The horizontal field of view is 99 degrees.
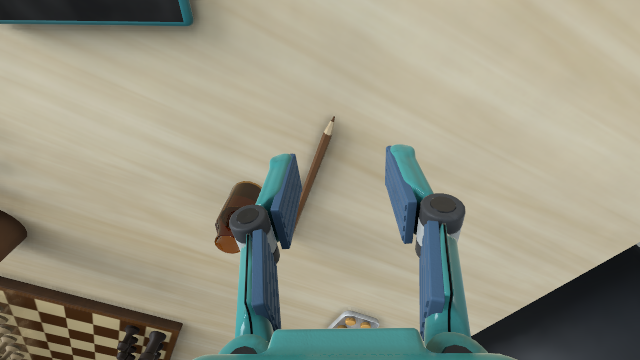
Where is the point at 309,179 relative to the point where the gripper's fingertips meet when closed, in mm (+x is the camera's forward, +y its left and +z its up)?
(122, 21, 2)

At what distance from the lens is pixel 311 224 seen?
303 millimetres

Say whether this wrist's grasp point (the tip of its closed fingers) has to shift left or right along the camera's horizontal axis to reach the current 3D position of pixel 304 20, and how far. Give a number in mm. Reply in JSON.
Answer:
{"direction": "left", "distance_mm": 22}

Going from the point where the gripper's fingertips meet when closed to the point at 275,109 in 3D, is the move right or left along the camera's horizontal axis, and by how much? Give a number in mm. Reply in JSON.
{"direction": "left", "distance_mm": 48}

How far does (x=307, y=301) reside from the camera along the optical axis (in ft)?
1.297

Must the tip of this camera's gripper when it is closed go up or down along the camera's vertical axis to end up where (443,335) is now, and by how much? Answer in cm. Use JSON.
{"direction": "down", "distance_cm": 3.4}

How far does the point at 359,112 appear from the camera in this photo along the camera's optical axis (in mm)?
225

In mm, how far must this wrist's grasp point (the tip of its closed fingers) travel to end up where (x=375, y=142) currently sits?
116

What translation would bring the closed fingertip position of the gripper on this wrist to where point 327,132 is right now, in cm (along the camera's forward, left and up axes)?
(9.3, 0.5, 4.2)

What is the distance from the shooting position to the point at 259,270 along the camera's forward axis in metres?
0.085

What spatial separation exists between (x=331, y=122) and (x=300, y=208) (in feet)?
0.324

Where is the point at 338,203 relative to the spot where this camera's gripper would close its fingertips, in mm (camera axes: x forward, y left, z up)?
(148, -8, -23)

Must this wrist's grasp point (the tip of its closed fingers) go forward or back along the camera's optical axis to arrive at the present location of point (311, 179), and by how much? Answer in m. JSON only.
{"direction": "forward", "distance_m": 0.122}

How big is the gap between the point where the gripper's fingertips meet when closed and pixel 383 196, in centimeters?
15.0

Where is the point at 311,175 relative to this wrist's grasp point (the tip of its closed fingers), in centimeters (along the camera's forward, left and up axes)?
(11.9, 1.9, 0.6)

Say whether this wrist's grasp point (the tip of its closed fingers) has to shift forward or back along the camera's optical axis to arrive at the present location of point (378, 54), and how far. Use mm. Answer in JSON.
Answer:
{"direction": "forward", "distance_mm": 63}

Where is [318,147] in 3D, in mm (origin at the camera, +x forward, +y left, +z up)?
(240, 1, 29)

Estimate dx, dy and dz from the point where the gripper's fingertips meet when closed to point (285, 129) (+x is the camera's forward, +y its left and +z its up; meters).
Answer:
(0.101, 0.041, 0.046)
